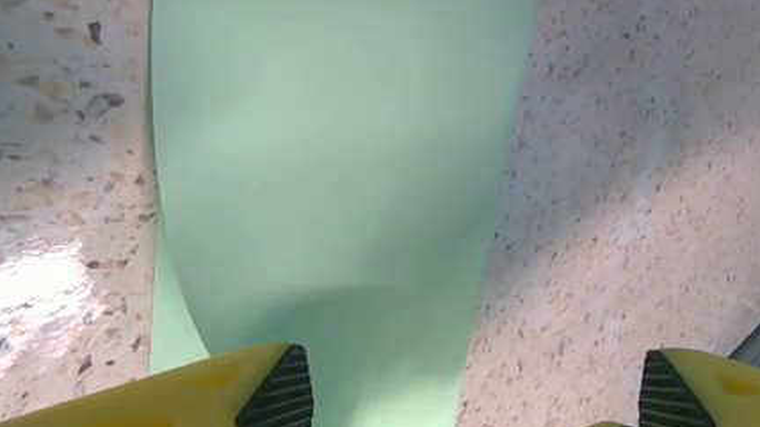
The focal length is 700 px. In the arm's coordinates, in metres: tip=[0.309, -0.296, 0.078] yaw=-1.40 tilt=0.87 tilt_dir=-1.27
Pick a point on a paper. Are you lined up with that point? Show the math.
Paper: pixel (342, 89)
Where the gripper would land if lowered straight down: (214, 216)
Gap right in the picture ≈ 0.033 m
Gap up in the picture ≈ 0.018 m
Picture right, in the arm's axes = (cos(yaw), sin(yaw)) = (cos(-1.40), sin(-1.40)) = (0.170, -0.985)
Picture up, in the arm's axes = (-sin(yaw), cos(yaw)) = (0.985, 0.170)
Move = gap right × picture right + gap up × picture up = 0.033 × (0.170, -0.985) + 0.018 × (0.985, 0.170) = (0.023, -0.029) m
Goal = tip + move = (0.309, -0.296) + (0.023, -0.029) = (0.332, -0.325) m
Length of the move = √(0.023² + (-0.029)²) = 0.037 m
Lined up (within 0.02 m)? 0.037 ≥ 0.02, so no
